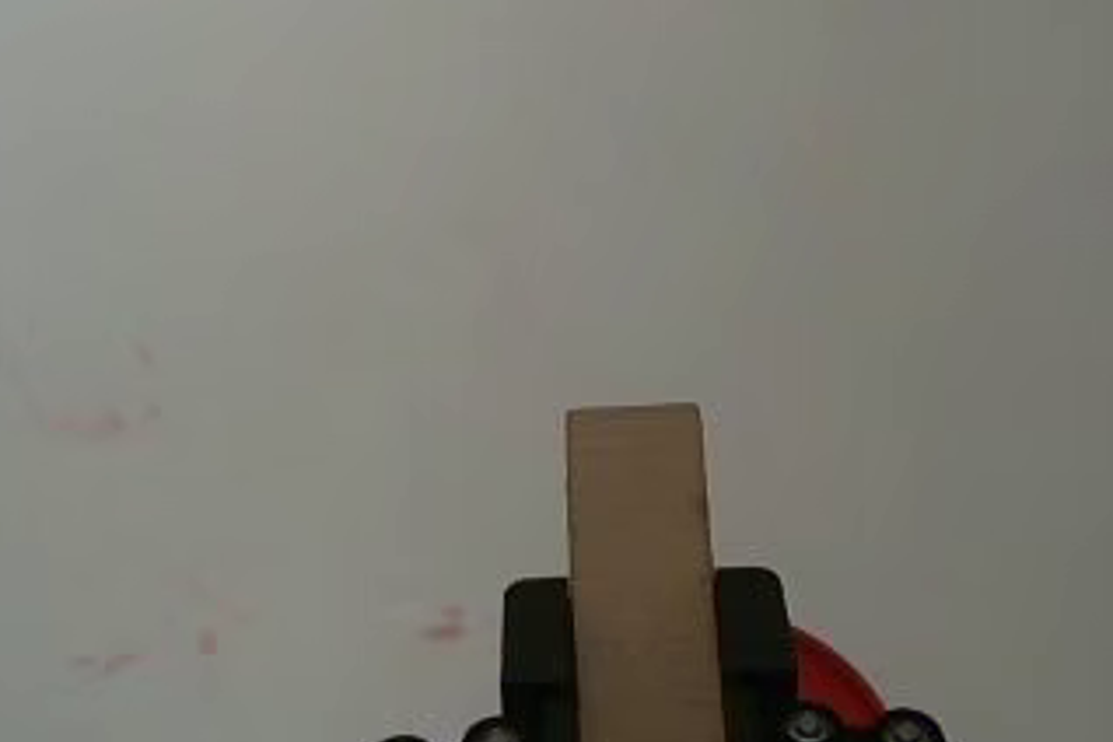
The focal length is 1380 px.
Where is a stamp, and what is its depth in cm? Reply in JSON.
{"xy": [642, 589], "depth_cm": 16.5}
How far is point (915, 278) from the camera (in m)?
0.297
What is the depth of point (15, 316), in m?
0.279
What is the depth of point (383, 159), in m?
0.303
